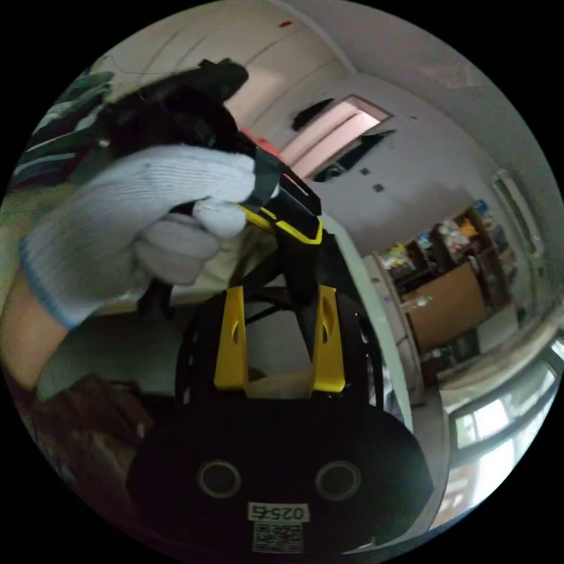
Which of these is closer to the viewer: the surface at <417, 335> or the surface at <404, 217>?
the surface at <417, 335>
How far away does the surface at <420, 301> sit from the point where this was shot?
about 1.21 m
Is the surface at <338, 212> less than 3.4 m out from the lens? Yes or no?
yes
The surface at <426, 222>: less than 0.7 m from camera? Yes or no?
no
